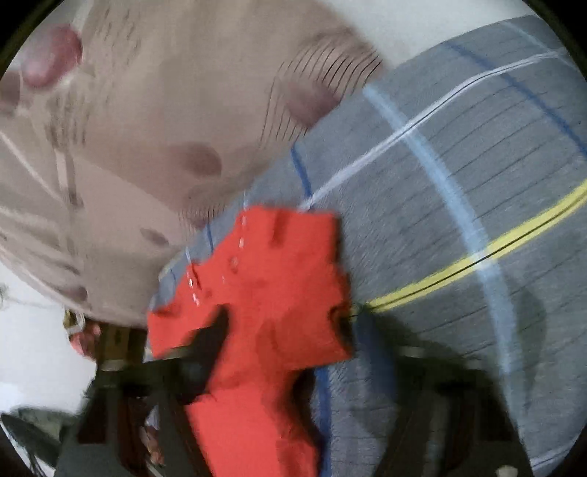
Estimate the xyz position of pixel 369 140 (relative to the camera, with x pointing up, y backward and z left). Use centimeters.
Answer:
(9.3, -17.3, -6.8)

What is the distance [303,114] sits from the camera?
20.7 cm

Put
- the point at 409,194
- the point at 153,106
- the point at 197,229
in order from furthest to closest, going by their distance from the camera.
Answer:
the point at 197,229 → the point at 153,106 → the point at 409,194

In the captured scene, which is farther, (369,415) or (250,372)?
(250,372)

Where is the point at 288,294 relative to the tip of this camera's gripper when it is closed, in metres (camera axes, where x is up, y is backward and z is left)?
(-0.001, -0.051, 0.004)

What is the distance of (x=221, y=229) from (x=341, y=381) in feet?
0.940

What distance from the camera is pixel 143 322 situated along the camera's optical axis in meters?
0.825

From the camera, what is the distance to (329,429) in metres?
0.120

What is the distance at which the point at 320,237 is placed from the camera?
18.1cm

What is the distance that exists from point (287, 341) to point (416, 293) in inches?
3.98

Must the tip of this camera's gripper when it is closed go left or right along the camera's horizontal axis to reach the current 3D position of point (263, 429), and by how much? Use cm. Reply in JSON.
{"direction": "left", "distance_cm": 2.6}

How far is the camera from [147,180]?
251 mm

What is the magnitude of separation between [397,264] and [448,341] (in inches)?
2.36

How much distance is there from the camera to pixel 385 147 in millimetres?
160

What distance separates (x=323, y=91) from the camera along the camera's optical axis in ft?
0.601

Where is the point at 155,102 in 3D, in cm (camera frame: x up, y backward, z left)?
(14.5, -16.1, 13.7)

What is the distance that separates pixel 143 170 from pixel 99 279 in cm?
55.3

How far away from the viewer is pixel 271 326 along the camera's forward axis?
18.1 centimetres

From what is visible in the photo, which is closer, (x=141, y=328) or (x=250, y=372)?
(x=250, y=372)

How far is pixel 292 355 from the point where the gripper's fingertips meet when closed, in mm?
53

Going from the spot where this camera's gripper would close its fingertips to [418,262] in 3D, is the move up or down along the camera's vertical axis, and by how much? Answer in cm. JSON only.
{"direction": "up", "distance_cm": 2.7}

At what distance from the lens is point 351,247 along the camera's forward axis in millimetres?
165

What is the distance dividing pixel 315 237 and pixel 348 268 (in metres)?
0.039

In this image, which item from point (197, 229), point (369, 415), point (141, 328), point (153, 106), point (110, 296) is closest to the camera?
point (369, 415)

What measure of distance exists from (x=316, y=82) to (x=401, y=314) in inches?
8.27

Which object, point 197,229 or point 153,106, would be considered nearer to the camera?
point 153,106

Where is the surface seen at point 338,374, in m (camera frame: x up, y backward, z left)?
(-0.086, -0.134, -0.032)
